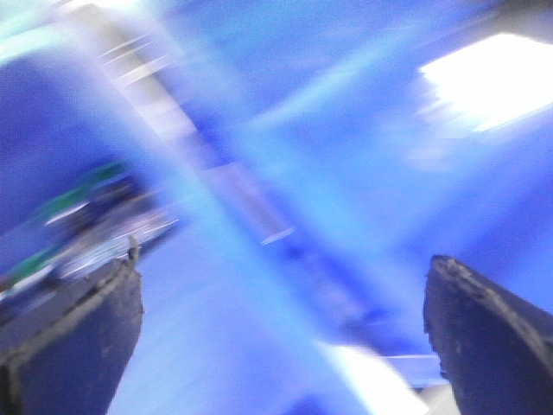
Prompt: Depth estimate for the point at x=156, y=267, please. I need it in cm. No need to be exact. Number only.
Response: 35

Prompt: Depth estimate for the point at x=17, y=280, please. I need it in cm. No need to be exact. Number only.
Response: 32

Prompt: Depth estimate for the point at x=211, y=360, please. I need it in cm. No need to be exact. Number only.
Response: 33

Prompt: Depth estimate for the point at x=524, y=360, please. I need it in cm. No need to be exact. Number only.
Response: 7

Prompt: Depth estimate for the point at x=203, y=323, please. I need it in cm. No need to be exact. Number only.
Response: 34

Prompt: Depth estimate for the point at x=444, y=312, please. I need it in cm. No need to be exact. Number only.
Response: 10

